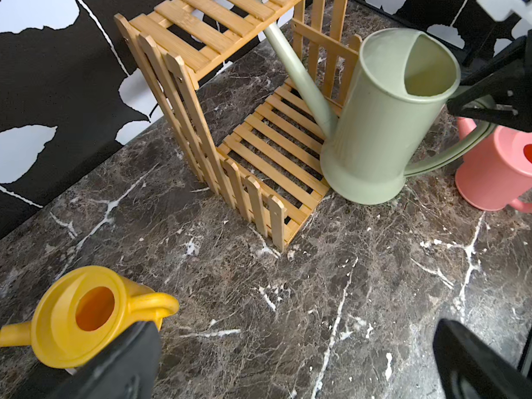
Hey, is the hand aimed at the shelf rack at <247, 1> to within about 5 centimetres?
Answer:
Nope
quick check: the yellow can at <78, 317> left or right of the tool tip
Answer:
Left
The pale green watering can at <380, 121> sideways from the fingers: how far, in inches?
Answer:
4 inches right
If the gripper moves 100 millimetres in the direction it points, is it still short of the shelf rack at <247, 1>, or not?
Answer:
Yep
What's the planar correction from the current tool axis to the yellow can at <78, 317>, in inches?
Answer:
9 inches left, 7 inches down
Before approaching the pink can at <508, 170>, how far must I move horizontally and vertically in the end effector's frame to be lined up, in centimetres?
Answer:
31 centimetres right, 10 centimetres down
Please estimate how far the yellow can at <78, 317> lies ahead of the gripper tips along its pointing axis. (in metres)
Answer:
About 0.15 metres
